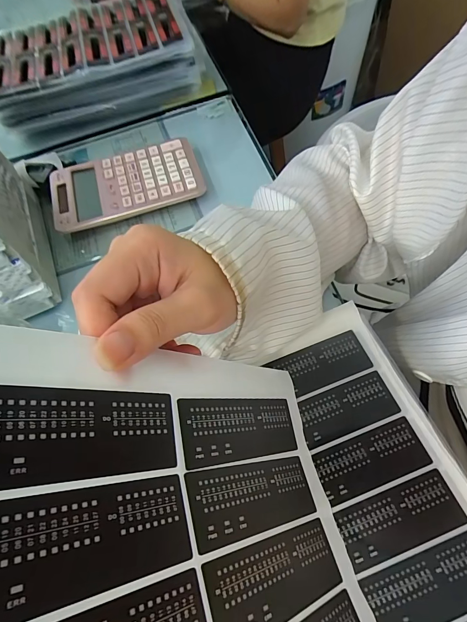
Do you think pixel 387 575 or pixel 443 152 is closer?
pixel 387 575

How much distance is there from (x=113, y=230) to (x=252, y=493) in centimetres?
35.2

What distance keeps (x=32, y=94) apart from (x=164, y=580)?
1.894ft

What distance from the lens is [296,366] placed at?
0.265 m

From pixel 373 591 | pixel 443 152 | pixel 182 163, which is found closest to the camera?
pixel 373 591

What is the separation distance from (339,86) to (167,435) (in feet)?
4.829

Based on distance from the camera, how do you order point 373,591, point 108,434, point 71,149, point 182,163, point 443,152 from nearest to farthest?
point 108,434 < point 373,591 < point 443,152 < point 182,163 < point 71,149

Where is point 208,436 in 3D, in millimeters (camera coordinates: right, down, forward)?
(-13, 68, 174)

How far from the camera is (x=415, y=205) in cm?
25.4

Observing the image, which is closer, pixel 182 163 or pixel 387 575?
pixel 387 575

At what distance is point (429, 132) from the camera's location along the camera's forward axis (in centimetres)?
22.7

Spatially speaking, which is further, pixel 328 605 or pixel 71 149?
pixel 71 149

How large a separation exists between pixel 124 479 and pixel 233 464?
0.063 m

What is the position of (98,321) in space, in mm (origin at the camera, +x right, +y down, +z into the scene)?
(-61, 7, 157)

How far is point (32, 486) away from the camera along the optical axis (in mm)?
113

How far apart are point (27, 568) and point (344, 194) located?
32.2 cm

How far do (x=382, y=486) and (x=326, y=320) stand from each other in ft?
0.434

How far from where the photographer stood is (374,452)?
0.728 feet

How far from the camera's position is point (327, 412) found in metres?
0.242

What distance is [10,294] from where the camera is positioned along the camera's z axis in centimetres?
34.2

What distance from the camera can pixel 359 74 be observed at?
4.527ft

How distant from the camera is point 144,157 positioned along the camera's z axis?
464 mm

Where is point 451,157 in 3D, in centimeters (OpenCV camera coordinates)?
(13.8, -9.4, 22.5)
